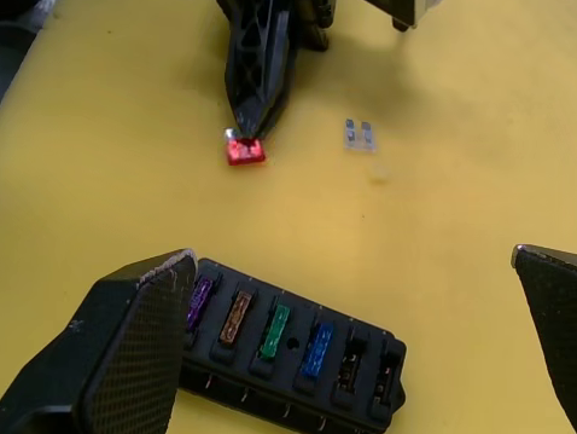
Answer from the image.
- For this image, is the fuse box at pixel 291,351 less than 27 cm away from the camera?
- Yes.
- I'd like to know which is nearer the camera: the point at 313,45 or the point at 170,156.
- Looking at the point at 313,45 and the point at 170,156, the camera sits closer to the point at 170,156.
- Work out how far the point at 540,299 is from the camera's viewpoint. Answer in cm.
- The camera's distance to the point at 540,299 comes out to 9.2 cm.
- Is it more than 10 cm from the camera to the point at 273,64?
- Yes.
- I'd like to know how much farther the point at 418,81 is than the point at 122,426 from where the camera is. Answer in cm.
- The extra depth of the point at 418,81 over the point at 122,426 is 22.1 cm.
